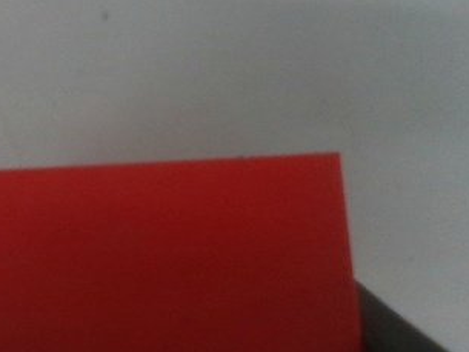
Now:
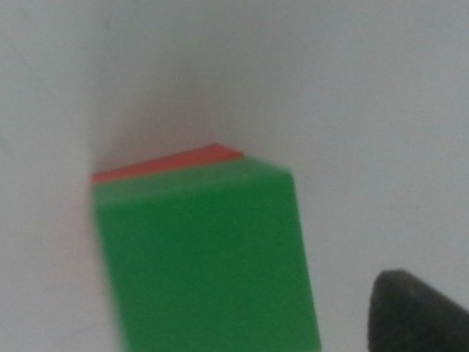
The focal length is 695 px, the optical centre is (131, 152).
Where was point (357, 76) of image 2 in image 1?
[440, 184]
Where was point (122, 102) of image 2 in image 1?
[92, 121]
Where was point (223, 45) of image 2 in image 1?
[259, 87]
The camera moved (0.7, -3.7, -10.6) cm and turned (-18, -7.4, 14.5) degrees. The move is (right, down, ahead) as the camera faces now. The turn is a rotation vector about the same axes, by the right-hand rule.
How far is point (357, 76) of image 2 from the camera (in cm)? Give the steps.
Same point in image 1: (440, 184)
Lens distortion: small
Without the rotation = (440, 184) rotated by (18, 7.4, -14.5) degrees = (544, -146)
Disparity in y = -146 − 76 = -222 px
Pixels from centre = -146 − 152 = -298 px
Depth = (focal length × move down − pixels from centre × move ahead) ÷ disparity = (695 × (-3.7) − (-298) × (-10.6)) ÷ (-222) = (-2571.5 − 3158.8) ÷ (-222) = -5730.3 ÷ (-222) = 25.8 cm
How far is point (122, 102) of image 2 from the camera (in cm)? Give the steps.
Same point in image 1: (92, 121)
Lens distortion: small
Without the rotation = (92, 121) rotated by (18, 7.4, -14.5) degrees = (146, -106)
Disparity in y = -106 − 102 = -208 px
Pixels from centre = -106 − 152 = -258 px
Depth = (focal length × move down − pixels from centre × move ahead) ÷ disparity = (695 × (-3.7) − (-258) × (-10.6)) ÷ (-208) = (-2571.5 − 2734.8) ÷ (-208) = -5306.3 ÷ (-208) = 25.5 cm
